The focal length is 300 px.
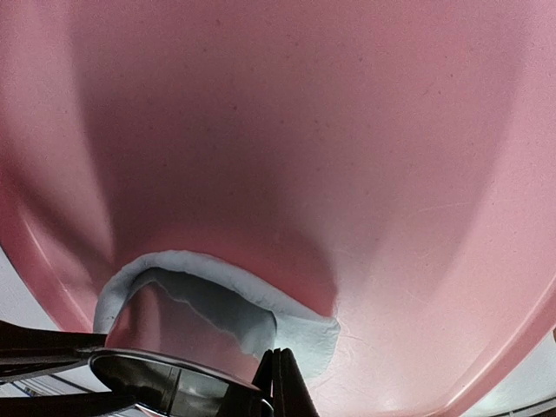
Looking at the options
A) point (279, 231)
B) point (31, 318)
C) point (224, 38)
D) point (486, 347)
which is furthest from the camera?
point (31, 318)

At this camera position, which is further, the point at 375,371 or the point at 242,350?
the point at 375,371

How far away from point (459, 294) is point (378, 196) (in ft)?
0.163

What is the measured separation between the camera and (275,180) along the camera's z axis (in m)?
0.063

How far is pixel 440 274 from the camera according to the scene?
7.5 cm

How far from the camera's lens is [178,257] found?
8.1 cm

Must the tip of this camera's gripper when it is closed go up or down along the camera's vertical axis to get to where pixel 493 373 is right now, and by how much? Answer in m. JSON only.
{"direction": "down", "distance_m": 0.036}

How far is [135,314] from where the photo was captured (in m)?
0.078

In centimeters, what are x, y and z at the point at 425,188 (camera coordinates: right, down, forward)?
(3.4, -0.5, 6.0)

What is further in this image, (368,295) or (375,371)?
(375,371)

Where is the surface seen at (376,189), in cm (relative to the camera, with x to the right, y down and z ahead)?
(2.3, -0.4, 6.2)

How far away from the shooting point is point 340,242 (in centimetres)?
7.2

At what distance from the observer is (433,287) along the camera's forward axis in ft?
0.258

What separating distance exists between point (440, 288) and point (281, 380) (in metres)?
0.053

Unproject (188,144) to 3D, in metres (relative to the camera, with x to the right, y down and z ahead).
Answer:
(-0.018, -0.014, 0.060)

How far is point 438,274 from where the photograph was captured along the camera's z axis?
0.075 metres

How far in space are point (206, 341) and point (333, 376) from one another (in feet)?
0.243

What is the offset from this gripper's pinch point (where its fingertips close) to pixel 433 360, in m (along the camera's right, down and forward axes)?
(0.067, 0.014, 0.010)

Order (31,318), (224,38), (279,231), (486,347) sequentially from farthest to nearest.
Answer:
(31,318), (486,347), (279,231), (224,38)

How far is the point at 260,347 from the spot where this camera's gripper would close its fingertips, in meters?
0.015

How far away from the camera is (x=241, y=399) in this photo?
0.064m

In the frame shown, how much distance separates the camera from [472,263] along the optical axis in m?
0.072

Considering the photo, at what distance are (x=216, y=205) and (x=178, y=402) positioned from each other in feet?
0.282

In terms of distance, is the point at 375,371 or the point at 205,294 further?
the point at 375,371

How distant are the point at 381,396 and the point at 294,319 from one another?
0.090m

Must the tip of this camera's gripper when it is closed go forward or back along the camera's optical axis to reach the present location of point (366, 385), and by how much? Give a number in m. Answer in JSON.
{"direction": "forward", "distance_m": 0.027}

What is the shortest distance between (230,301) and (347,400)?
0.104 metres
